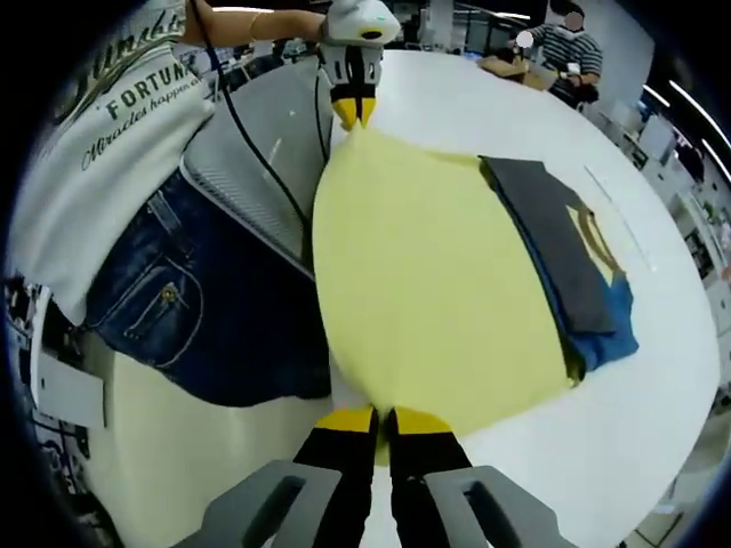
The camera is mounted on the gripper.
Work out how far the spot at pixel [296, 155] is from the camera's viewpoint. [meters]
0.254 m

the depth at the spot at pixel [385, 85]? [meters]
0.504 m

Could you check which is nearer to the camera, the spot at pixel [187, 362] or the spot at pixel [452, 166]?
the spot at pixel [187, 362]

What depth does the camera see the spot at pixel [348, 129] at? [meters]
0.250 m

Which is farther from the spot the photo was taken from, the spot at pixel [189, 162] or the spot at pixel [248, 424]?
the spot at pixel [248, 424]

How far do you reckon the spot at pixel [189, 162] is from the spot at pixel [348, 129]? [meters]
0.203 m

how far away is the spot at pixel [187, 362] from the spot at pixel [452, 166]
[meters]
0.386 m

